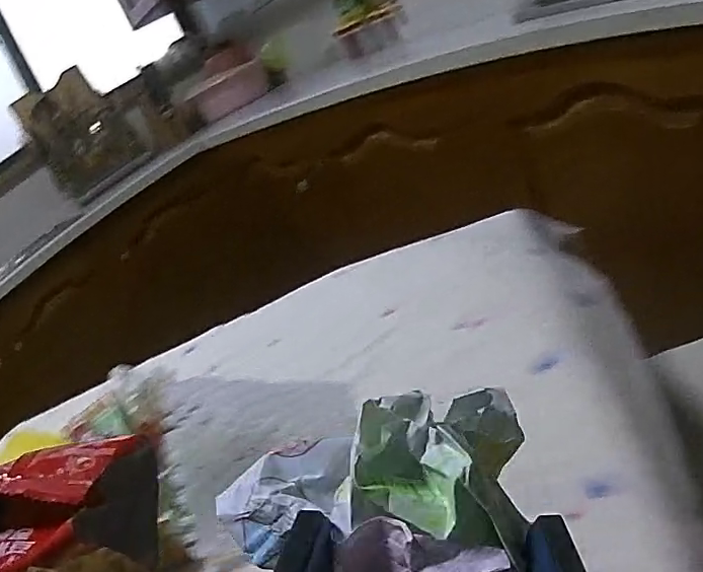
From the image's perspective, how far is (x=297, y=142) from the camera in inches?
51.31

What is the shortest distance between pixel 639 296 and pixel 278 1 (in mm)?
1558

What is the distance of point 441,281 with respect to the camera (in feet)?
1.548

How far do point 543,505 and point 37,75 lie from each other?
2.271 metres

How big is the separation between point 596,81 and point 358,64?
712mm

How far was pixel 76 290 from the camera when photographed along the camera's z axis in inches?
57.06

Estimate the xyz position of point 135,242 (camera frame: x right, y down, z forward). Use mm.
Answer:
(-556, -120, 1540)

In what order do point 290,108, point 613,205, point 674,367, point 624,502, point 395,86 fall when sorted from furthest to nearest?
point 290,108
point 395,86
point 613,205
point 674,367
point 624,502

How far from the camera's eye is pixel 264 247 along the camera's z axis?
164.5 centimetres

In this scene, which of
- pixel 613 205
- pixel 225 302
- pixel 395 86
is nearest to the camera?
pixel 613 205

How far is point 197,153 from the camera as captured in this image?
1600mm

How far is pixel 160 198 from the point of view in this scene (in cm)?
158.1

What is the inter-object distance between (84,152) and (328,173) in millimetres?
929

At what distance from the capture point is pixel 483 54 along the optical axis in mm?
835

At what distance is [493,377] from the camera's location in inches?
13.49

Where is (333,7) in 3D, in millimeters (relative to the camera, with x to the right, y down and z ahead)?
(-69, -822, 1715)

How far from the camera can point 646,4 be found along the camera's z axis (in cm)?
63.0

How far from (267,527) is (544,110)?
0.815m

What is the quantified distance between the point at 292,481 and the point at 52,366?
4.793 feet

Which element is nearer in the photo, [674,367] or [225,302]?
[674,367]

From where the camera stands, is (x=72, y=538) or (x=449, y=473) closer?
(x=449, y=473)

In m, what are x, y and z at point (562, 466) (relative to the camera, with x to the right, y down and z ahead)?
(0.096, 0.081, 0.264)

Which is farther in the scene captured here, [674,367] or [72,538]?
[674,367]
